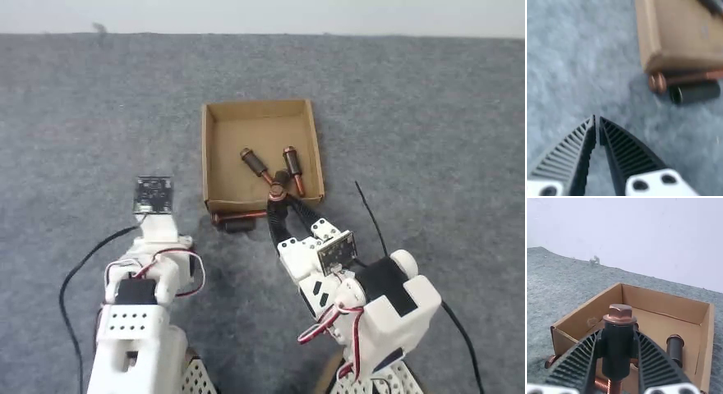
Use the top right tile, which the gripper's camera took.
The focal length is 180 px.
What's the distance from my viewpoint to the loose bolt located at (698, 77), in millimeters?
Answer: ~143 millimeters
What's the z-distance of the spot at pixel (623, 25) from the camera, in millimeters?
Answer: ~157 millimeters
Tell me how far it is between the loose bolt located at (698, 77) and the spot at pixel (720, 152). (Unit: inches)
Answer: ~2.4 inches
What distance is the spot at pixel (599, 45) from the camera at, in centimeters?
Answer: ~15.1 centimeters
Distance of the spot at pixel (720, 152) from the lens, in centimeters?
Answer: ~14.5 centimeters
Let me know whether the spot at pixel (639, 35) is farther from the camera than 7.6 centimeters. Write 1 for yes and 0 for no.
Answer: 1
